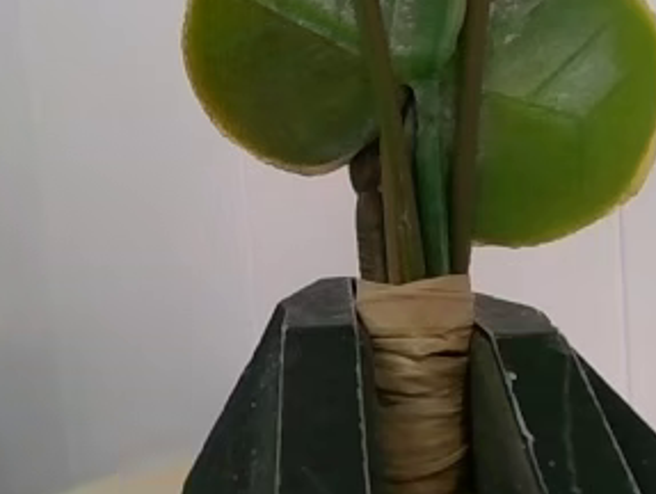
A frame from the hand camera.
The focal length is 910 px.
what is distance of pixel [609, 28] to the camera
9.4 cm.
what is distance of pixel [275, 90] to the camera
9.5 cm.
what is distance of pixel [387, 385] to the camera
8.6 cm.
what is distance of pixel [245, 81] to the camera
9.5 cm.
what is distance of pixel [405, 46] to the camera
9.2 cm.
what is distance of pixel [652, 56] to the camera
9.6 cm.
